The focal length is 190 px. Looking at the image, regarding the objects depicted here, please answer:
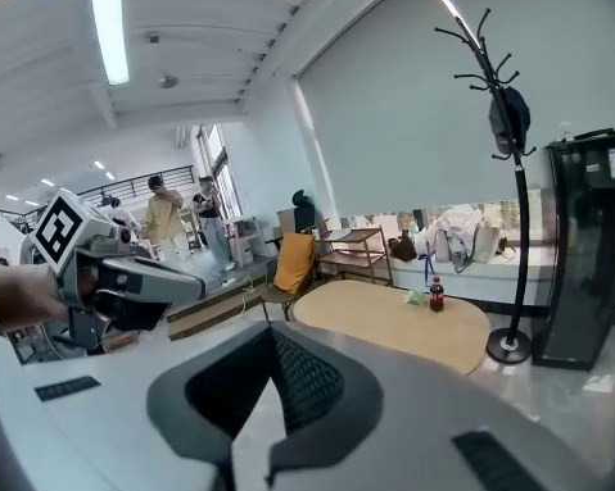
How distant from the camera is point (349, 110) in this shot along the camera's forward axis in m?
1.671

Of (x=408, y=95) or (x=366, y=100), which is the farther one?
(x=366, y=100)

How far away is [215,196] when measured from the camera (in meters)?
2.885

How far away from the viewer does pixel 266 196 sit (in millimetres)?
3019

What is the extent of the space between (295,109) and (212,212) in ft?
6.458

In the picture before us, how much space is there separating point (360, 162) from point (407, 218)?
2.395 feet

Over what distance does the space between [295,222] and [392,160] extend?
129.7 cm

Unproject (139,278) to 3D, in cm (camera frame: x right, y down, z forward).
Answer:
(-15.7, 3.6, 14.1)

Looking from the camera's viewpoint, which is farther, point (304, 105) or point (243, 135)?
point (243, 135)

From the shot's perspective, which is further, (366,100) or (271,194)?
(271,194)

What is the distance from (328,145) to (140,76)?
89.93 inches

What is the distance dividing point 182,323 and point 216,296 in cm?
53.3

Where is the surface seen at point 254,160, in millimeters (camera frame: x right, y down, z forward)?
(-848, -1409, 2924)

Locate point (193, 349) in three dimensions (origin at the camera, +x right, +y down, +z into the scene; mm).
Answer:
(-1034, 1014, 1521)

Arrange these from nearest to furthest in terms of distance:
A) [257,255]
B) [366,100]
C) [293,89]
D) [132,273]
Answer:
[132,273]
[366,100]
[293,89]
[257,255]

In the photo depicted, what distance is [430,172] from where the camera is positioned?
139.5 cm

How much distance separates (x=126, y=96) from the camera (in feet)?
4.119

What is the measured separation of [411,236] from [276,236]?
199.6 centimetres

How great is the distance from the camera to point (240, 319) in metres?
1.983

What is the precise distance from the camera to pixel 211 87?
191.1 cm

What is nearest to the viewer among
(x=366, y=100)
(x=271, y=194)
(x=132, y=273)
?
(x=132, y=273)

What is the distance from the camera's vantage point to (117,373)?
1085 mm

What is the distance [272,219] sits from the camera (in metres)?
3.113
